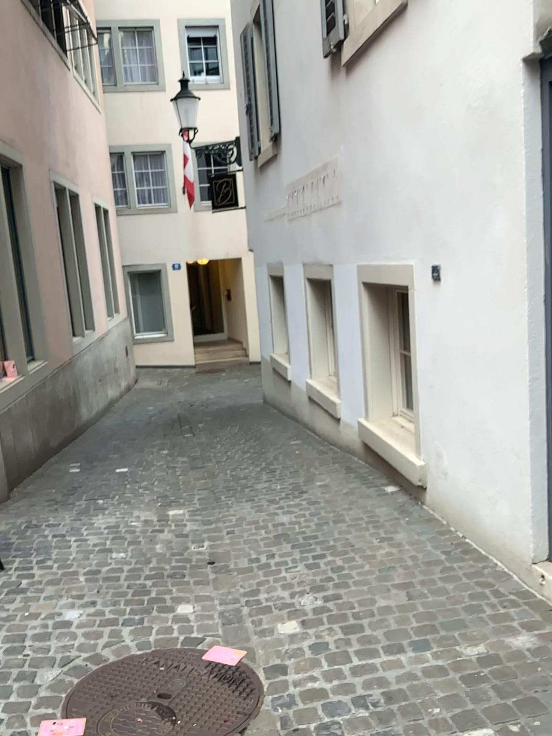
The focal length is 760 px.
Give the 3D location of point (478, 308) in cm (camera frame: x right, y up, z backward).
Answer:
(94, 28, -357)

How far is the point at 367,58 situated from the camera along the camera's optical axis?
4.98 m

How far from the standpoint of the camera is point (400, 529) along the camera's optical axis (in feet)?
13.7

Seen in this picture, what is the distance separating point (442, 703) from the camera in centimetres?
252

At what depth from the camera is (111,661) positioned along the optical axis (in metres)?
2.95

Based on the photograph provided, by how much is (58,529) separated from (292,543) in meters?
1.48

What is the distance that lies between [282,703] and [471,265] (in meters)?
2.12

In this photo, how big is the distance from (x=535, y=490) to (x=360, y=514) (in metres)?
1.49

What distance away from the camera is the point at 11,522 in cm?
475

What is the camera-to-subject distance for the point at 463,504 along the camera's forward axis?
394cm

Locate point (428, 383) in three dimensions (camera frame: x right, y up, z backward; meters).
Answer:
(0.86, -0.09, -4.34)

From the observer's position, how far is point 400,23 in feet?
14.1

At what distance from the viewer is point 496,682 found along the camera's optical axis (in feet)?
8.53

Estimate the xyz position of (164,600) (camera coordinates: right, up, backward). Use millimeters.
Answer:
(-515, -1078, -3514)

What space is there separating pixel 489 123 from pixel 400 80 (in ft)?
4.22

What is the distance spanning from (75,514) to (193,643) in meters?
2.05

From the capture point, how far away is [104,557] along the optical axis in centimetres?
409
